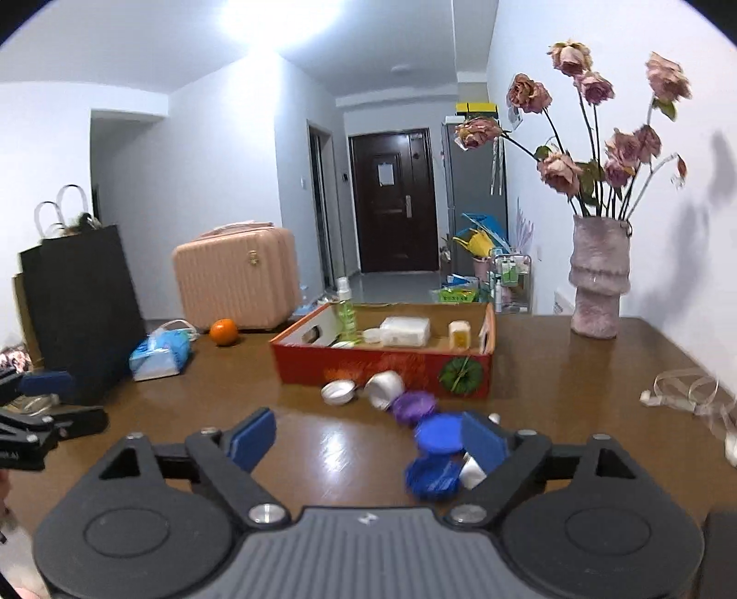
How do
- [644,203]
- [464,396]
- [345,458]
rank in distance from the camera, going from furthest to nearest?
[644,203] > [464,396] > [345,458]

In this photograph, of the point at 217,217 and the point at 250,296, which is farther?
the point at 217,217

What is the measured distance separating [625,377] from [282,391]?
54.5cm

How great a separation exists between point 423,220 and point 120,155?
419.1 centimetres

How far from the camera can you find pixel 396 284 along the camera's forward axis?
4.250 metres

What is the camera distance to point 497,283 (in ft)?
6.782

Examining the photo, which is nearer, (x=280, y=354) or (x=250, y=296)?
(x=280, y=354)

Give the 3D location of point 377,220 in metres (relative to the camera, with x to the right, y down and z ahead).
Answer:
(0.100, -1.624, 4.783)

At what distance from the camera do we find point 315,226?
360.4cm

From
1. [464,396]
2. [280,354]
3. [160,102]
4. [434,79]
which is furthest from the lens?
[434,79]

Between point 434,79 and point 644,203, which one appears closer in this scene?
point 644,203

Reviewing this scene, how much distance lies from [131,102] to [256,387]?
11.788ft

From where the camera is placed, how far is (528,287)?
200.4cm

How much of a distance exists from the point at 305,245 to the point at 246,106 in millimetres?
1564

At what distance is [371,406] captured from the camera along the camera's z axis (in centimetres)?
45.3

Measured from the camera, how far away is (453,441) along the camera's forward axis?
1.143 ft

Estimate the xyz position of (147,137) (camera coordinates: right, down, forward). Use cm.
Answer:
(-250.8, -219.8, 276.8)

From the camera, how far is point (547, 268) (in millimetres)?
1647

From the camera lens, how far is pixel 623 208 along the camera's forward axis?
47.0 cm

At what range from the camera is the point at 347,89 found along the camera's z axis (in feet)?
12.027

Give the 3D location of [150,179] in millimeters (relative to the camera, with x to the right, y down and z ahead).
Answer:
(-2424, -1687, 2936)

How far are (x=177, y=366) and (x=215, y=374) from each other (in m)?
0.092

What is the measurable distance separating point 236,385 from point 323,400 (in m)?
0.167
